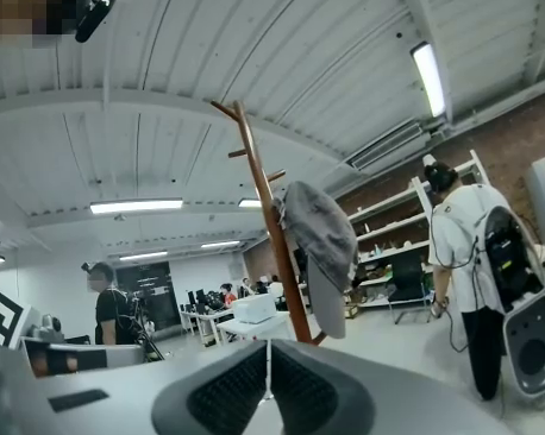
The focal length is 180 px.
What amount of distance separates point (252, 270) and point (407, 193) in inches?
157.72

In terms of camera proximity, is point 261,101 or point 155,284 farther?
point 155,284

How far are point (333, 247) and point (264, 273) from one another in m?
4.634

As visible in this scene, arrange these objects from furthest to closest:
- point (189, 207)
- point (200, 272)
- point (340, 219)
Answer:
point (200, 272) → point (189, 207) → point (340, 219)

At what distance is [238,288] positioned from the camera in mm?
3701

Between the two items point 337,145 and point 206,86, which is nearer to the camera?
point 206,86

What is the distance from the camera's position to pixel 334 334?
0.230 metres

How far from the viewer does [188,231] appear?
414.8cm

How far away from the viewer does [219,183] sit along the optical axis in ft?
9.352

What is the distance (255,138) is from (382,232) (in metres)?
2.433

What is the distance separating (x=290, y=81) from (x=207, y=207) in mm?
2487

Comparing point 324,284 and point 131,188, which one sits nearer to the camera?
point 324,284

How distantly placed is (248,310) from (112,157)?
2.236 metres

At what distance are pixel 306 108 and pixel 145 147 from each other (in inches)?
72.12

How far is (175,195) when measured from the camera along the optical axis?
2732 millimetres

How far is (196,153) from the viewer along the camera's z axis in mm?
2121

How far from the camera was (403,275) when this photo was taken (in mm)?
2159

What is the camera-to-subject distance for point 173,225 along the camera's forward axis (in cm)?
360.6

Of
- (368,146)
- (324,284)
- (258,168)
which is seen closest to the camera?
(324,284)

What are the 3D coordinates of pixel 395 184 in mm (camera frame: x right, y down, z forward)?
(2306, -679, 3064)

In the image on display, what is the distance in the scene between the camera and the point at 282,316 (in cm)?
163.9

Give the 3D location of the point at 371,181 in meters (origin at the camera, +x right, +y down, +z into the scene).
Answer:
(1.997, -0.778, 3.428)

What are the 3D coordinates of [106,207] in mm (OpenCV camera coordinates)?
(-1902, -189, 1652)
